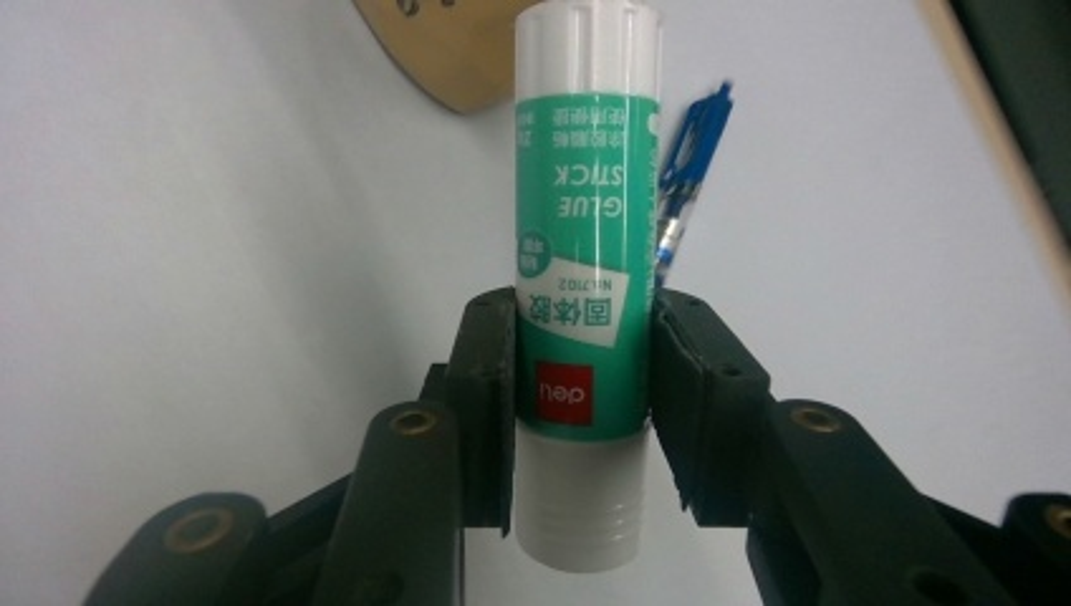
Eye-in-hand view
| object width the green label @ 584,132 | 2 centimeters |
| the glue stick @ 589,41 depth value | 7 centimeters |
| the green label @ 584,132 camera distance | 7 centimeters |
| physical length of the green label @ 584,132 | 5 centimeters |
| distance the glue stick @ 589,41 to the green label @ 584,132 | 1 centimeter |
